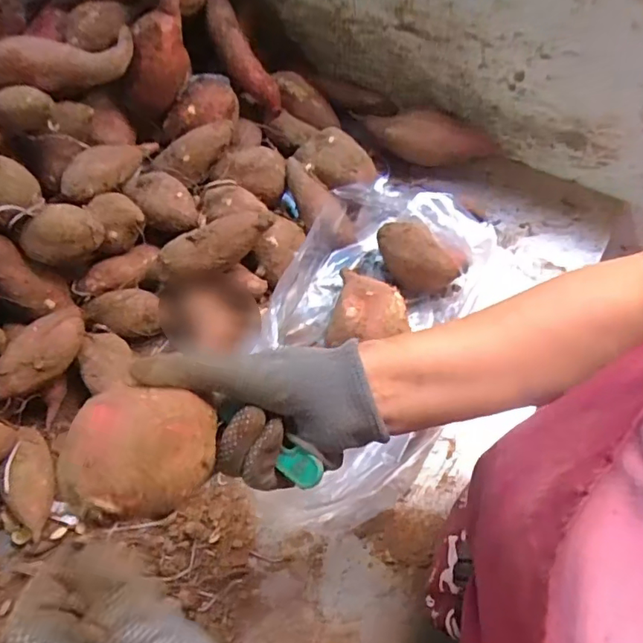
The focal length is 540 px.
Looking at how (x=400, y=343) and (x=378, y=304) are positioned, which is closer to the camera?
(x=400, y=343)

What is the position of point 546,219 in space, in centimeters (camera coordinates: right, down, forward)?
(26.0, -11.7, 61.9)

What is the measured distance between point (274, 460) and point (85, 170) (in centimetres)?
39.2

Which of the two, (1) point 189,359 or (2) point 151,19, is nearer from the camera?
(1) point 189,359

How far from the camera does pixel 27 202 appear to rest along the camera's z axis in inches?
18.90

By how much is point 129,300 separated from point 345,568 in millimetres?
323

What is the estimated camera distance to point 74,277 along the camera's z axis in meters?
0.56

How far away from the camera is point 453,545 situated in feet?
1.24

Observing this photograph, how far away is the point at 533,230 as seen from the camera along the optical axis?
61.2cm

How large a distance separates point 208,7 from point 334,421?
0.57 metres

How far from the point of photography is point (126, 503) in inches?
9.94

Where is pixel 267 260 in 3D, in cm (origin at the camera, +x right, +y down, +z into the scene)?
(-5.7, -6.3, 56.5)

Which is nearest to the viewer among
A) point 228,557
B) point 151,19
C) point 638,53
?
point 228,557

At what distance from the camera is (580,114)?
0.59m

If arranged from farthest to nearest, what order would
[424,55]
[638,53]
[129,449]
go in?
[424,55] → [638,53] → [129,449]

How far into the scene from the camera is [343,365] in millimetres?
294

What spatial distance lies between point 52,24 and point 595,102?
1.916 ft

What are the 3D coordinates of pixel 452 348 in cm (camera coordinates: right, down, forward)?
(7.5, 1.6, 30.7)

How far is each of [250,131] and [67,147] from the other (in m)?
0.21

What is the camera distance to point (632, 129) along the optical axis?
0.57 meters

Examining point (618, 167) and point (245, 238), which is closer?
point (245, 238)

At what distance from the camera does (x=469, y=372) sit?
0.30 metres

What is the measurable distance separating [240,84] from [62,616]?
0.59 metres
